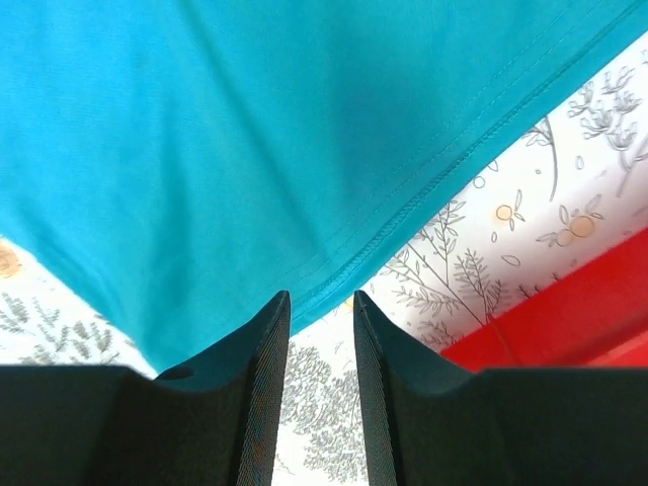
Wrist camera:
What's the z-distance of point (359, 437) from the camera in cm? 29 centimeters
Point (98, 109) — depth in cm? 20 centimeters
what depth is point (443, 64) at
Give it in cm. 18 centimeters
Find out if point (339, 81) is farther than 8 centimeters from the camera yes
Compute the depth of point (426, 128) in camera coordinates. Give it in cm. 19 centimeters
